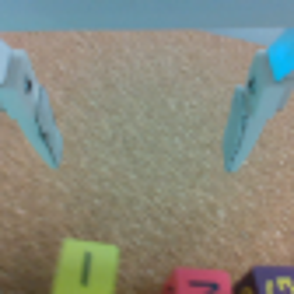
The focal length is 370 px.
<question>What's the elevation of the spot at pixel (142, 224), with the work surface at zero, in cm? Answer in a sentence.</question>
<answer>It's 0.0 cm up.</answer>
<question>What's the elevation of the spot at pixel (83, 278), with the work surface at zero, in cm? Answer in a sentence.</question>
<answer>It's 3.5 cm up.</answer>
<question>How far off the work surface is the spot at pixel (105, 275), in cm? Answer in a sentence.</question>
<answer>It's 3.5 cm up.</answer>
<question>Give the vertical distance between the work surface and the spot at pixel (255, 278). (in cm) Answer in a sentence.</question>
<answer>Its height is 3.6 cm.</answer>
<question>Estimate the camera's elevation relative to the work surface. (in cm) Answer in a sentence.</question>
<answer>The camera is at 24.8 cm.</answer>
